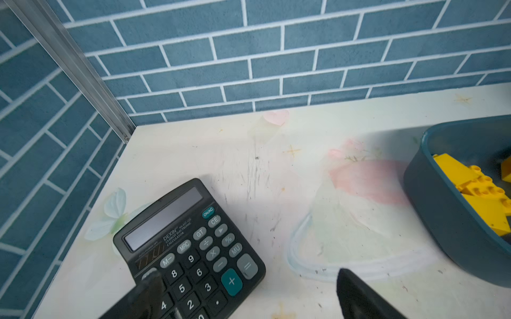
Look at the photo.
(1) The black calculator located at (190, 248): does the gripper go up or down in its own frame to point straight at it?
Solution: down
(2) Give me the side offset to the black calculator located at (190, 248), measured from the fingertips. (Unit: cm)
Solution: 6.5cm left
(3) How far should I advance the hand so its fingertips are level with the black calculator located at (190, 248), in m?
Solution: 0.087m
